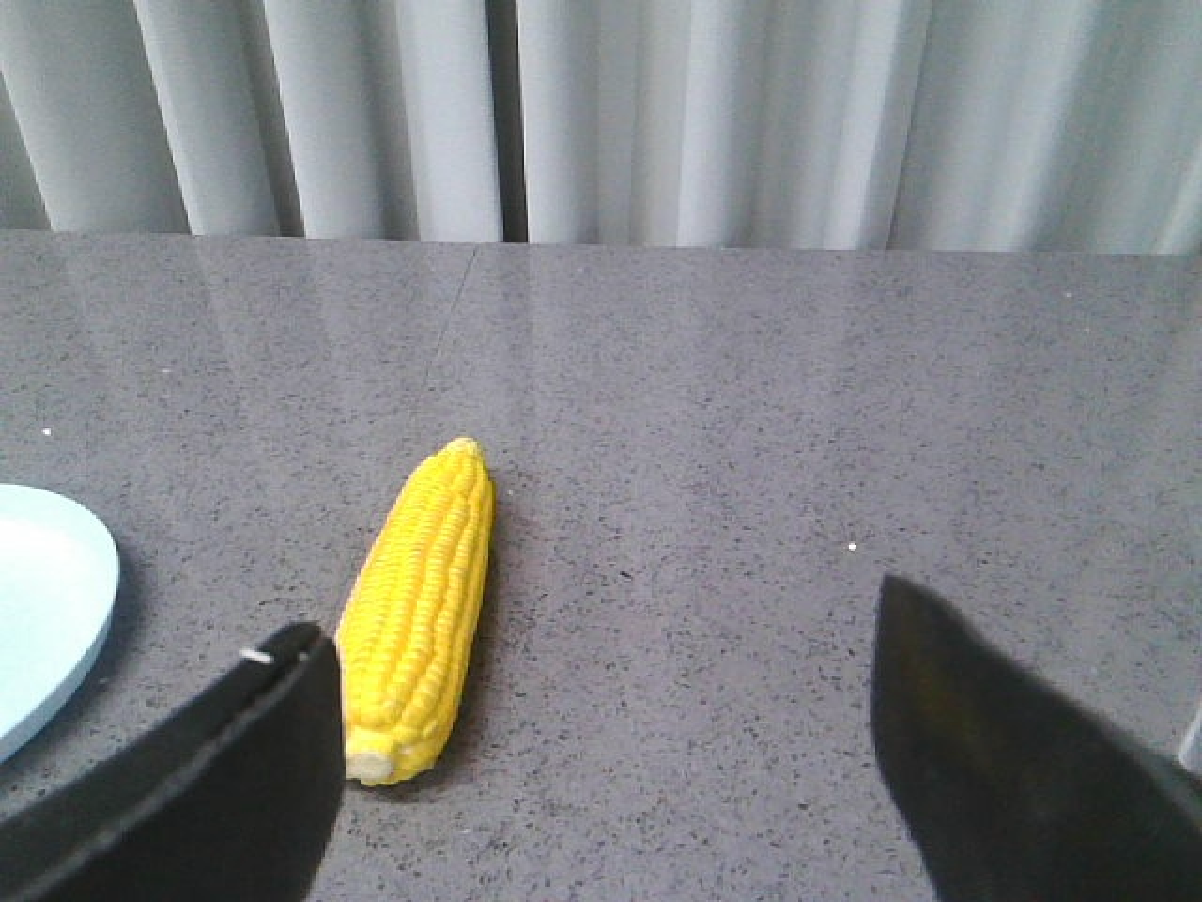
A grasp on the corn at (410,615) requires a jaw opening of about 4.7 cm.
